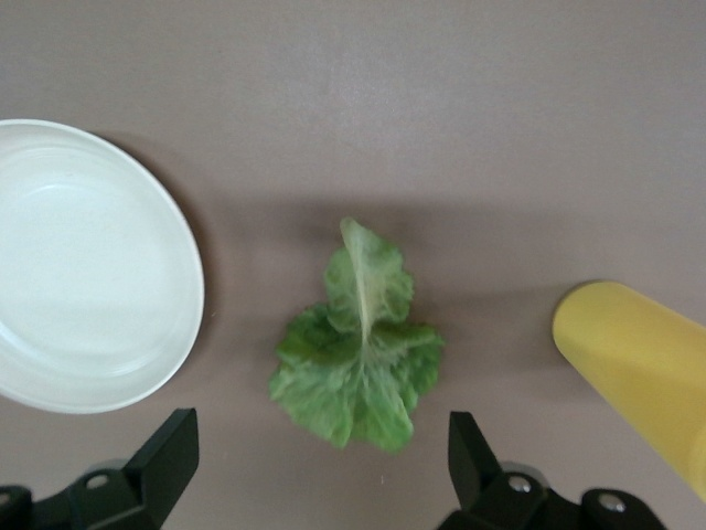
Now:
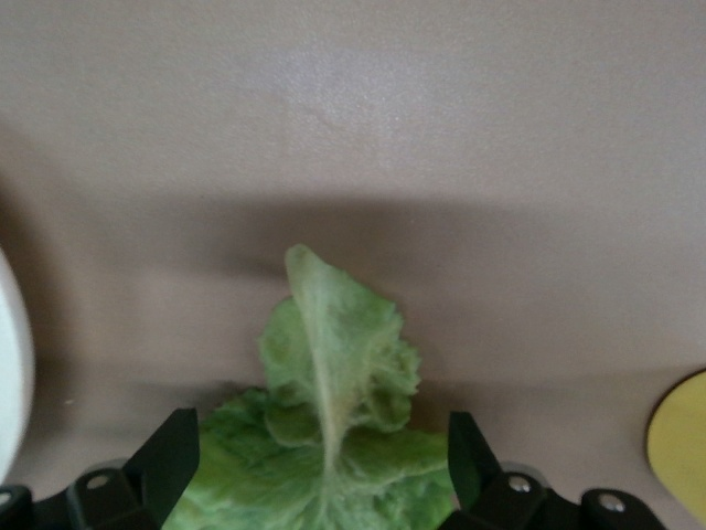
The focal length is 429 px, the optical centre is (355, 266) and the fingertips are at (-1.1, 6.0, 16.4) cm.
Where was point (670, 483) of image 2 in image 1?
[569, 355]
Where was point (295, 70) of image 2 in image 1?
[339, 122]
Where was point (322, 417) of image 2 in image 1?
[360, 312]
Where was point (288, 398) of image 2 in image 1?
[340, 305]
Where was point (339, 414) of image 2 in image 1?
[369, 310]
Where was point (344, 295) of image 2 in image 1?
[371, 243]
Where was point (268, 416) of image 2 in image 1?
[329, 316]
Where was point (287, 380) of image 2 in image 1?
[339, 294]
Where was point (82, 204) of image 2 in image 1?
[224, 202]
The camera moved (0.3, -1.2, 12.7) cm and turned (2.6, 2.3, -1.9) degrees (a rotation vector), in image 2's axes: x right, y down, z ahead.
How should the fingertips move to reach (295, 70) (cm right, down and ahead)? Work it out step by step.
Same point in image 1: (339, 122)
Lens distortion: small
Without the rotation = (339, 122) rotated by (-2.6, -2.3, 1.9) degrees = (326, 142)
Parallax in y = 142 - 70 = 72 px
Pixels from centre = 142 - 266 = -124 px
Depth = (focal length · move down - pixels from centre · move ahead) / parallax = (429 · (-1.2) - (-124) · 12.7) / 72 = (-514.8 - (-1574.8)) / 72 = 1060 / 72 = 14.7 cm
Right of the camera = (x - centre x) · depth / focal length = (295 - 355) · 14.7 / 429 = -2.1 cm
Down from the camera = (y - centre y) · depth / focal length = (70 - 266) · 14.7 / 429 = -6.7 cm
Offset = (right, down, depth) - fingertips = (-2.1, -6.7, 14.7) - (-1.1, 6.0, 16.4) = (-1.0, -12.7, -1.7) cm
Would the fingertips close on that exact spot? no
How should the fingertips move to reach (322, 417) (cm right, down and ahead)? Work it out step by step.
Same point in image 1: (360, 312)
Lens distortion: small
Without the rotation = (360, 312) rotated by (-2.6, -2.3, 1.9) degrees = (341, 332)
Parallax in y = 332 - 417 = -85 px
Pixels from centre = 332 - 266 = 66 px
Depth = (focal length · move down - pixels from centre · move ahead) / parallax = (429 · (-1.2) - 66 · 12.7) / (-85) = (-514.8 - 838.2) / (-85) = -1353 / (-85) = 15.9 cm
Right of the camera = (x - centre x) · depth / focal length = (322 - 355) · 15.9 / 429 = -1.2 cm
Down from the camera = (y - centre y) · depth / focal length = (417 - 266) · 15.9 / 429 = 5.6 cm
Offset = (right, down, depth) - fingertips = (-1.2, 5.6, 15.9) - (-1.1, 6.0, 16.4) = (-0.1, -0.4, -0.5) cm
Would the fingertips close on that exact spot? yes
